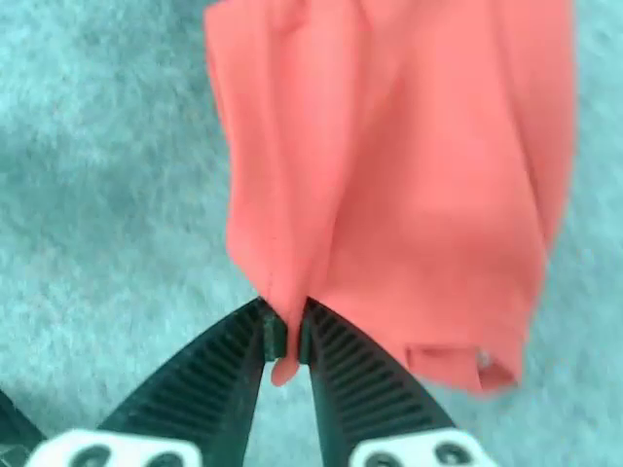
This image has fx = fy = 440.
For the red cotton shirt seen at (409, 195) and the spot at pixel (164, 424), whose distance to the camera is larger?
red cotton shirt seen at (409, 195)
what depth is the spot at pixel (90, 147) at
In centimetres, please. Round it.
21
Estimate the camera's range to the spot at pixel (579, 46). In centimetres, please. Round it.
20
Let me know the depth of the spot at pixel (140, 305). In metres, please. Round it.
0.24
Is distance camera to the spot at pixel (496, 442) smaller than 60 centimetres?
yep
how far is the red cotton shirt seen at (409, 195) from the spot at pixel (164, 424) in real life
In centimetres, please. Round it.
14
